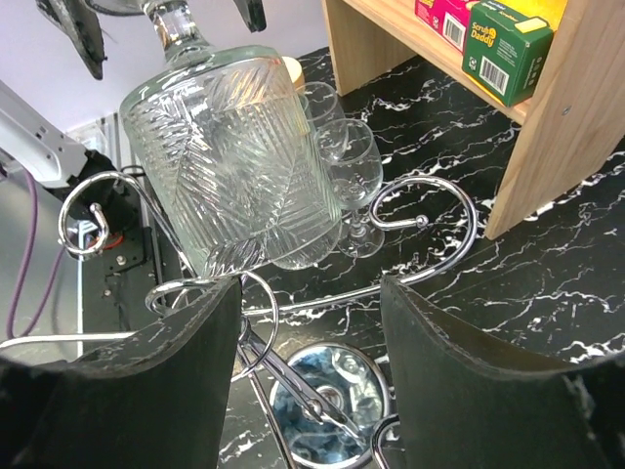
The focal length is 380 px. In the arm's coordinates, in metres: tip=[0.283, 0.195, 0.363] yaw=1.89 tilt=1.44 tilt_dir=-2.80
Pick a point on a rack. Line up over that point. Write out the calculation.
Rack: pixel (571, 121)
Where the gripper would land: (363, 414)
Error right in the picture ≈ 0.231 m
Error up in the picture ≈ 0.232 m
Picture right, in the arm's axes = (cos(yaw), sin(yaw)) = (cos(1.89), sin(1.89)) = (-0.314, 0.949)
Picture up, in the arm's axes = (-sin(yaw), cos(yaw)) = (-0.949, -0.314)
Move = error right × picture right + error up × picture up = 0.231 × (-0.314, 0.949) + 0.232 × (-0.949, -0.314) = (-0.293, 0.146) m
Goal = tip + move = (0.283, 0.195) + (-0.293, 0.146) = (-0.010, 0.341) m
Length of the move = √((-0.293)² + 0.146²) = 0.327 m
Lined up before the move (within 0.02 m)? 0.327 ≥ 0.02, so no
